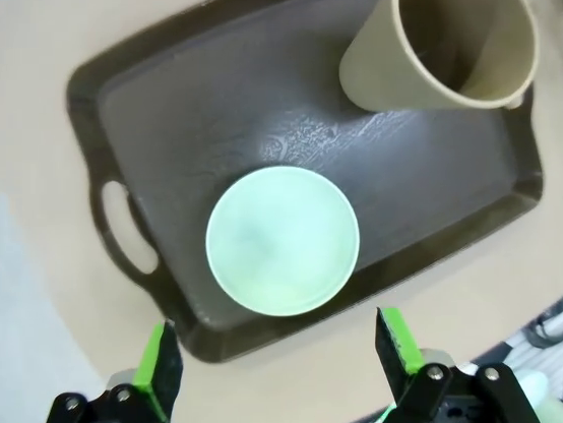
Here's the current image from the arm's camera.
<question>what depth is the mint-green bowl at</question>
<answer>Around 315 mm</answer>
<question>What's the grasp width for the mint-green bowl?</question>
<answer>Around 115 mm</answer>
